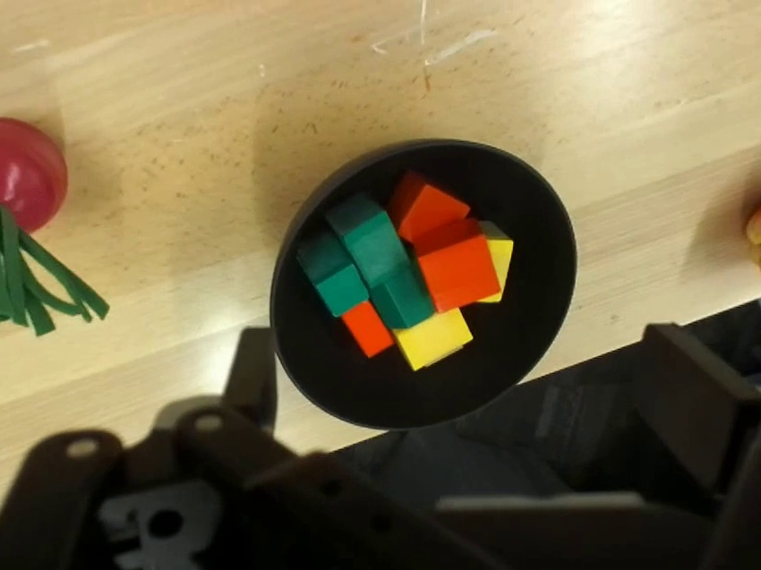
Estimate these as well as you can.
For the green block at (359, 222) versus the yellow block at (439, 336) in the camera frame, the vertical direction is up.
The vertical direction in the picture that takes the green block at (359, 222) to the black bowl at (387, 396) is down.
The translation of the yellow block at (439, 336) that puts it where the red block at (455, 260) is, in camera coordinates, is 0.4 cm to the right, 4.1 cm up and 3.3 cm back.
